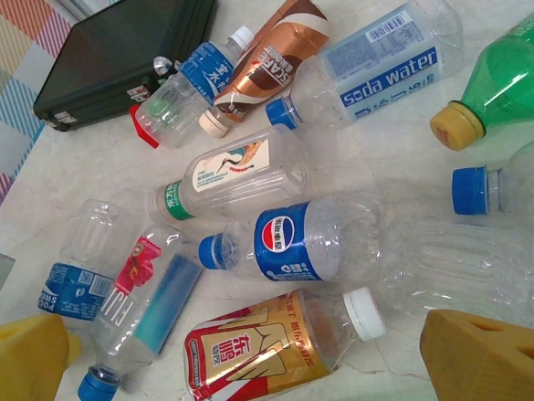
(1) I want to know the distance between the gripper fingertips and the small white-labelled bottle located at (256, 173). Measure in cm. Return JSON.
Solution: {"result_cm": 19.5}
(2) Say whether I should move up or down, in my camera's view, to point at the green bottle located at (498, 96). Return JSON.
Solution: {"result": "up"}
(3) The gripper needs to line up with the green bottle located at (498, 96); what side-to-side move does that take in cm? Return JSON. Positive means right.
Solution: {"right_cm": 16.1}
